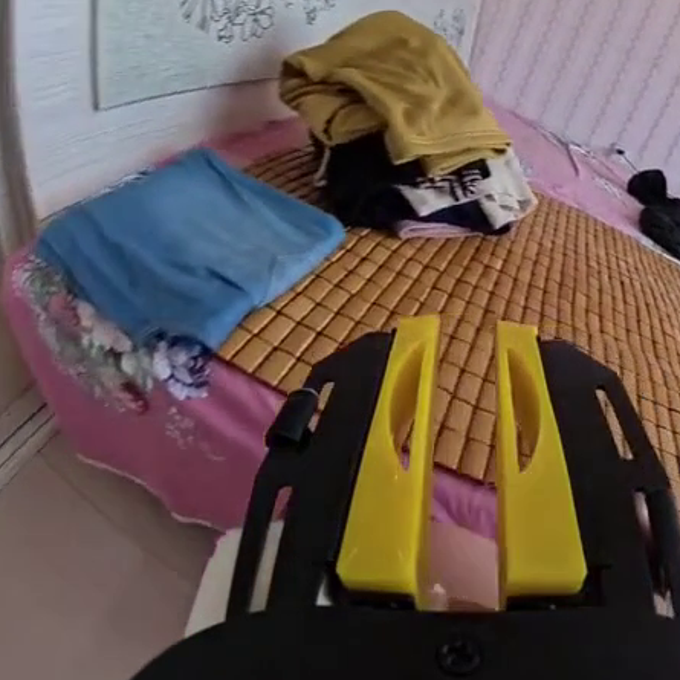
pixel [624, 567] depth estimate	5.3 centimeters
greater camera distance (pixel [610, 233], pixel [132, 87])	pixel [610, 233]
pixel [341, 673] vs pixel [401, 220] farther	pixel [401, 220]
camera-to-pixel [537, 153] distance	125.7 centimeters
